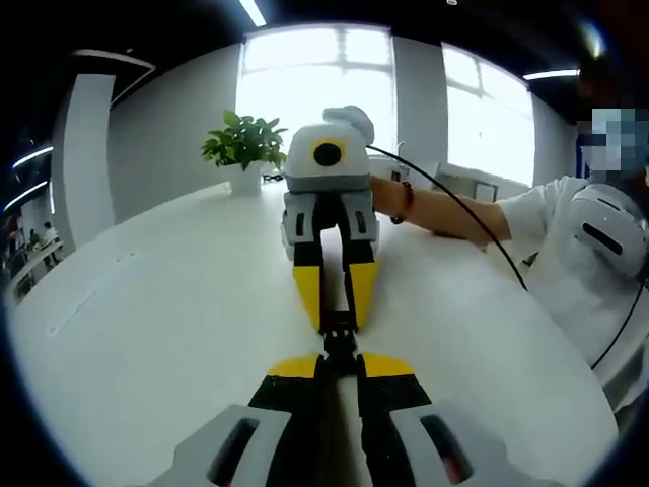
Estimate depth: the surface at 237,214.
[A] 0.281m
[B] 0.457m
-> [B] 0.457m
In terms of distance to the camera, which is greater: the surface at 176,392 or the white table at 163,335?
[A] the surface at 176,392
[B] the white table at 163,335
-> [B] the white table at 163,335
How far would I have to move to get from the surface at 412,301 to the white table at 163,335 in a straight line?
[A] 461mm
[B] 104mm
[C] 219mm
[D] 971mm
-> [C] 219mm
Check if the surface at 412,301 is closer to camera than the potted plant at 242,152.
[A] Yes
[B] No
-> [A] Yes
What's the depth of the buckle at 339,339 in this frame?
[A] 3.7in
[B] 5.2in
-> [B] 5.2in
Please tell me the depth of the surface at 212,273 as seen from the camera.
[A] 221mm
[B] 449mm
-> [A] 221mm
